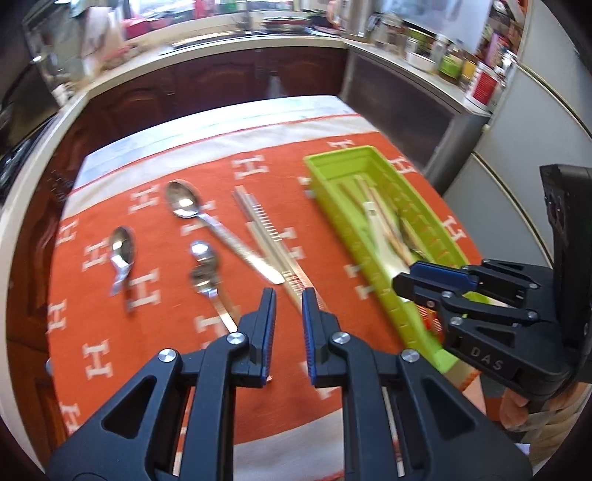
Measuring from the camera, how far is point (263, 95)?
0.841 metres

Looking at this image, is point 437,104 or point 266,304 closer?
point 266,304

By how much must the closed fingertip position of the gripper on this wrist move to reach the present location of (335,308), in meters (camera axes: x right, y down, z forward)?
(0.047, 0.044, 0.096)

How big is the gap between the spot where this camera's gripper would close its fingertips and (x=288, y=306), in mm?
102

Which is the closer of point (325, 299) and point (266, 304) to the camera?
point (266, 304)

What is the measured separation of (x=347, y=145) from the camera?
385 millimetres

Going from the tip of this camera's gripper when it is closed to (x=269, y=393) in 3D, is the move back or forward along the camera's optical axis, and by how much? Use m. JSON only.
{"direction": "forward", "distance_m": 0.044}

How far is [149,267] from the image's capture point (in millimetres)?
235

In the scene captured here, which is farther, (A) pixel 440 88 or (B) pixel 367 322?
(A) pixel 440 88

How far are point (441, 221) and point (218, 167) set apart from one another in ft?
1.190

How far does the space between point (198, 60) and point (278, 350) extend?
89.7 centimetres

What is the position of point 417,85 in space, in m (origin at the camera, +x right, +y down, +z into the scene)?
(0.422, -0.489, 0.550)

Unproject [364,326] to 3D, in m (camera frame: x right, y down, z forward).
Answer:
(0.078, 0.098, 0.215)

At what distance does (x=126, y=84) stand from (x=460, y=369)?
111.0cm

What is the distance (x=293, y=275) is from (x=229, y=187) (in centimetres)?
15.7

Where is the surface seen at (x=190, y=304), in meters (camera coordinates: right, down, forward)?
(-0.105, 0.076, 0.217)

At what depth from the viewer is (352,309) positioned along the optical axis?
22.6 centimetres

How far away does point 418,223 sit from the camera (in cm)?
27.4

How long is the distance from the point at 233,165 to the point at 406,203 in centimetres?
26.3

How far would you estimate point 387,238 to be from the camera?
0.269m

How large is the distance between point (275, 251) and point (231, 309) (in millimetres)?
81

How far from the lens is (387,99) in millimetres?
708

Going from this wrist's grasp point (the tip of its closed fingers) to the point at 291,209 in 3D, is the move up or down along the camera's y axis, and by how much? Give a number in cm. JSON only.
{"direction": "up", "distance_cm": 6.4}

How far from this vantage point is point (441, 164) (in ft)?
2.012

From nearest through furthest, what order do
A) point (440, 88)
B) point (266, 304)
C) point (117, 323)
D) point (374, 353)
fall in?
point (374, 353) → point (266, 304) → point (117, 323) → point (440, 88)

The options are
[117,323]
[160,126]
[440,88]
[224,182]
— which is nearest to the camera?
[117,323]

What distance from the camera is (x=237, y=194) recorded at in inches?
11.85
